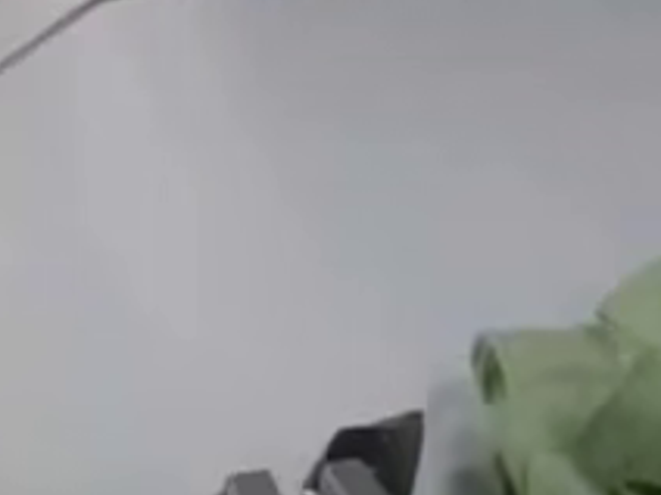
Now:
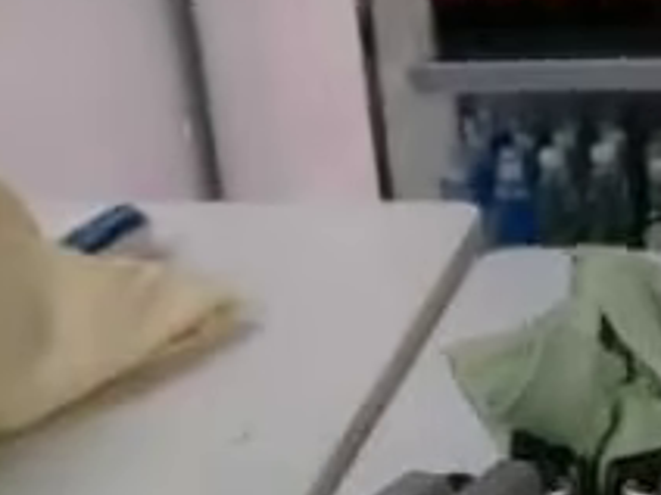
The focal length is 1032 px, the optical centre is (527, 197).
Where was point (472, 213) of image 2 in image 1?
out of view
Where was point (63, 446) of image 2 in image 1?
out of view
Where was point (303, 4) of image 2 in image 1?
out of view
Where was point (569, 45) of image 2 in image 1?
out of view
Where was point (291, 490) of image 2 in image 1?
out of view
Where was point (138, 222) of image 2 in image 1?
out of view
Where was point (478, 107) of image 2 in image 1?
out of view
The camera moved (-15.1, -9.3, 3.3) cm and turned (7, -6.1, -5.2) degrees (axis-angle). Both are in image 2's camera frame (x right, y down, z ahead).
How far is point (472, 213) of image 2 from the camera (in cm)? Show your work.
Same point in image 1: out of view, so can't triangulate
Depth ≈ 67.7 cm
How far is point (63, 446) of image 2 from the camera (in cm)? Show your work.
Same point in image 1: out of view, so can't triangulate
Depth ≈ 44.9 cm
